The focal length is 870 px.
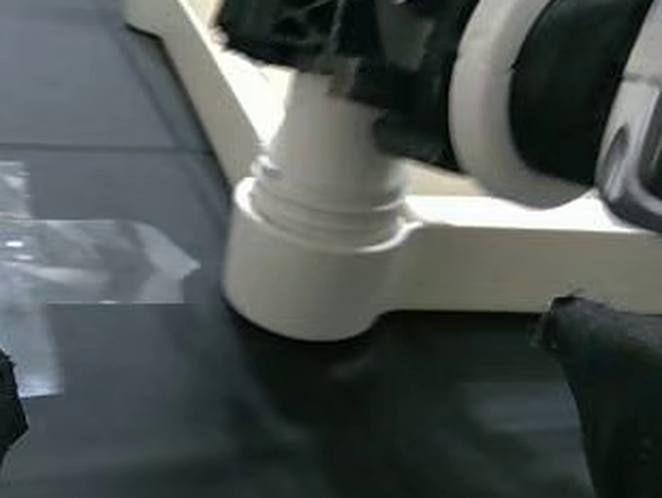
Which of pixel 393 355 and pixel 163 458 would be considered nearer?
pixel 163 458

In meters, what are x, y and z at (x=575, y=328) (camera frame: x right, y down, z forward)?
(0.028, 0.009, 0.104)

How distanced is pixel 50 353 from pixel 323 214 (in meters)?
0.092

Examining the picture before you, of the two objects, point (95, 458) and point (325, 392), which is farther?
point (325, 392)

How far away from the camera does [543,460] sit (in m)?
0.258

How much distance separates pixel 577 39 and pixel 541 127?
1.9cm

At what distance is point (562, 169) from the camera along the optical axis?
0.197 metres

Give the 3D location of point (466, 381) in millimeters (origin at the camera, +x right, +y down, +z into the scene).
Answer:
(43, 43, 284)

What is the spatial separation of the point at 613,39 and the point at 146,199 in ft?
0.700

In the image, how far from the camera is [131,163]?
372mm

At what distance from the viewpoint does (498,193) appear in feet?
0.689

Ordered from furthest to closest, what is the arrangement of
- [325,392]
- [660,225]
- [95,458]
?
1. [325,392]
2. [95,458]
3. [660,225]

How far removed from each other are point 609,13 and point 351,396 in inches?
5.27

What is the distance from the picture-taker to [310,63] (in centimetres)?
22.6

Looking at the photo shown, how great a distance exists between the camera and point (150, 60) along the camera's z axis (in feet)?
1.616

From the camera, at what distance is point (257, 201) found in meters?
0.271

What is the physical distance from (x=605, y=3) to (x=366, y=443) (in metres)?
0.131

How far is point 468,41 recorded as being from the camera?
193 millimetres

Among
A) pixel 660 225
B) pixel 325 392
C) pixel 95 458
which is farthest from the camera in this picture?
pixel 325 392

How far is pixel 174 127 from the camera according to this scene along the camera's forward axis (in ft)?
1.365

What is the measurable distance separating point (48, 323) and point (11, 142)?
0.446 feet

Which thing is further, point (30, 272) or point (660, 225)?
point (30, 272)

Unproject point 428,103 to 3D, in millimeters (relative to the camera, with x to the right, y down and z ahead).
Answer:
(23, -35, 212)
